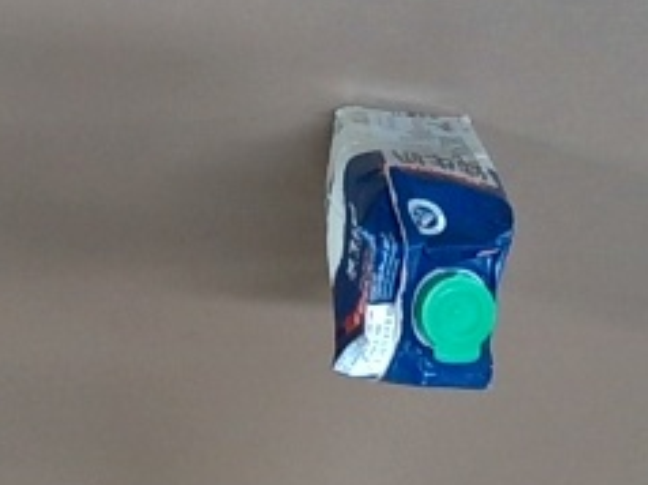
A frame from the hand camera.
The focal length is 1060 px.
Is the width of the green cap above 0.015 metres? Yes or no? Yes.
